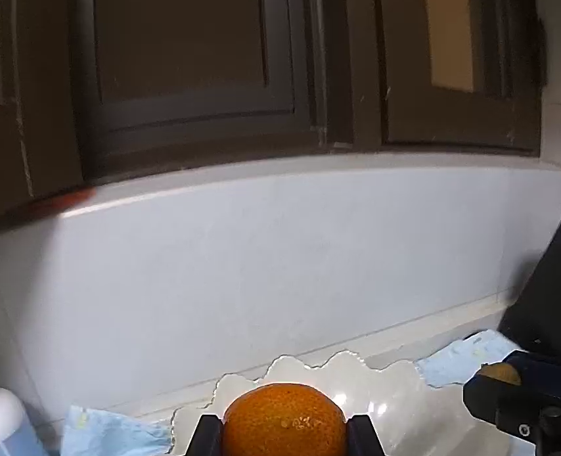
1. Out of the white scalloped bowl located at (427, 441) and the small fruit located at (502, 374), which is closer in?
small fruit
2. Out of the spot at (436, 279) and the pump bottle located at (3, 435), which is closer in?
pump bottle located at (3, 435)
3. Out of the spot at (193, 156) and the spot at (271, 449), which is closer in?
spot at (271, 449)
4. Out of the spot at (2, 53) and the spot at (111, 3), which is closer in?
spot at (2, 53)
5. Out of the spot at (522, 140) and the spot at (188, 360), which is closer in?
spot at (188, 360)
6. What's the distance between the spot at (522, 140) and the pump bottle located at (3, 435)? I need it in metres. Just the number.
0.765
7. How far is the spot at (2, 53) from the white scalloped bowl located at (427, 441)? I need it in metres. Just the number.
0.456
